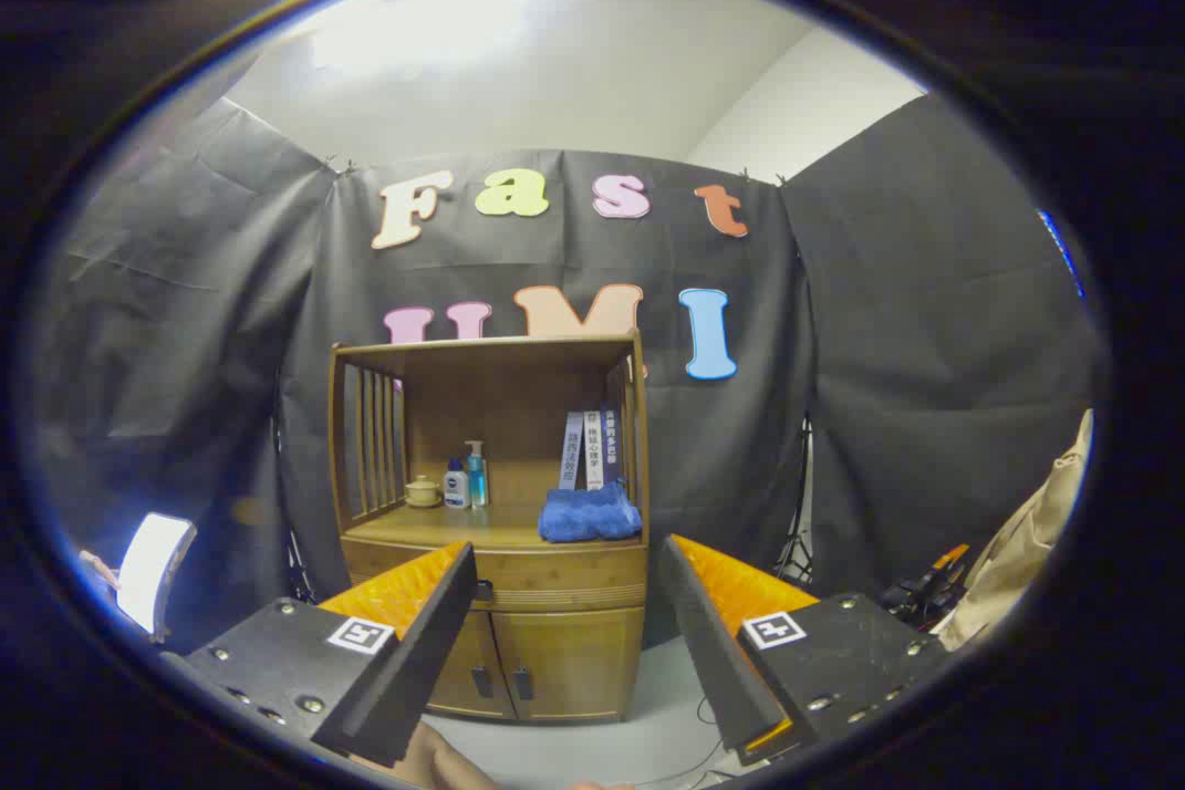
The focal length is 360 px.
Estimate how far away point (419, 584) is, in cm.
10.0
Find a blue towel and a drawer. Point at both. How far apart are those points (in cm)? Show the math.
Blue towel: at (581, 515), depth ≈ 58.1 cm
Drawer: at (561, 578), depth ≈ 53.7 cm
Difference across the image ≈ 12.1 cm
Depth difference = 58.1 − 53.7 = 4.4 cm
Total distance = √(difference across the image² + depth difference²) = √(12.1² + 4.4²) = 12.9 cm
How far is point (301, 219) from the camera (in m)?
0.796
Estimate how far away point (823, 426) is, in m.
1.005
